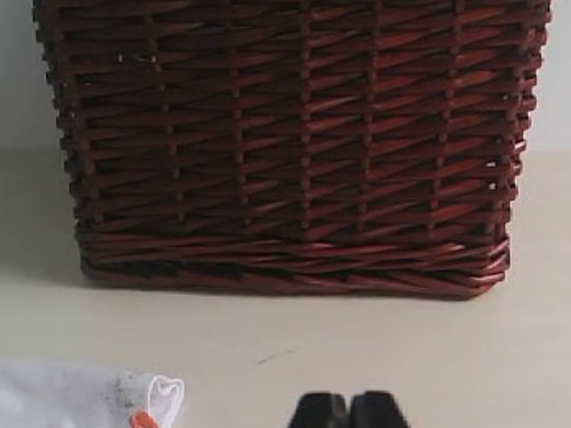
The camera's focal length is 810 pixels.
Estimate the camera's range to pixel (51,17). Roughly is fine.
about 18 inches
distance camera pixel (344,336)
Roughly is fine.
about 19 inches
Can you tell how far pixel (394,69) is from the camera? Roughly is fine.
about 17 inches
